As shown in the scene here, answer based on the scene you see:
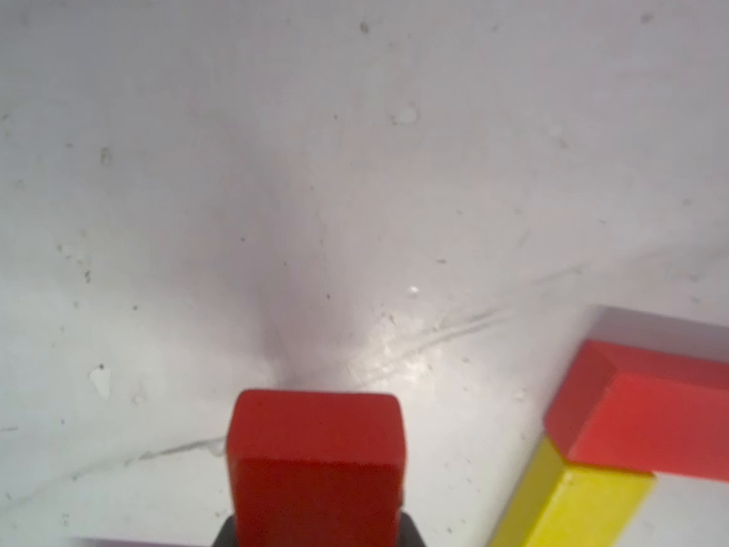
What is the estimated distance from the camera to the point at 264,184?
0.099 meters

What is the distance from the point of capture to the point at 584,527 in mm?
136

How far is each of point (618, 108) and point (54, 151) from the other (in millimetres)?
126

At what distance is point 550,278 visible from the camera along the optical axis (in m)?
0.117

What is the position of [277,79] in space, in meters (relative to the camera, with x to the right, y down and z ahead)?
(-0.019, -0.038, 0.091)

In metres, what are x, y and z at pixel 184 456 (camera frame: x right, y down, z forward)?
(-0.058, 0.055, 0.128)

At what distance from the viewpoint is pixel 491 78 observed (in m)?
0.096

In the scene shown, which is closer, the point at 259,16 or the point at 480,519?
the point at 259,16

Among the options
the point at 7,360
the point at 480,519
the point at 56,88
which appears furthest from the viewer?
the point at 480,519

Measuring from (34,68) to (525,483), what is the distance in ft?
0.561

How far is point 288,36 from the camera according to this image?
3.47 inches

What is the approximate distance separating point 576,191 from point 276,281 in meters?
0.076

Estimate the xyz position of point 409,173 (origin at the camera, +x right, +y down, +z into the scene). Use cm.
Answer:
(1.0, -2.1, 10.2)

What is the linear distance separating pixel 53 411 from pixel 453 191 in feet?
0.420

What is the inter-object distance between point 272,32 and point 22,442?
0.438ft

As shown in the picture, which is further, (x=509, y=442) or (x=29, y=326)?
(x=509, y=442)

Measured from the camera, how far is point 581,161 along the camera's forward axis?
4.14 inches

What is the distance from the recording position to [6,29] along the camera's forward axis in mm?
81

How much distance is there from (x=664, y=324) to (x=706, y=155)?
0.043 metres

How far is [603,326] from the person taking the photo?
0.125 meters

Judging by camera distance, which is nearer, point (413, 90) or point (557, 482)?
point (413, 90)

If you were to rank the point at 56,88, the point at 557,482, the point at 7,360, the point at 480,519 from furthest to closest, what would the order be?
the point at 480,519
the point at 557,482
the point at 7,360
the point at 56,88

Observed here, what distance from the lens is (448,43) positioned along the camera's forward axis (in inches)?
3.63
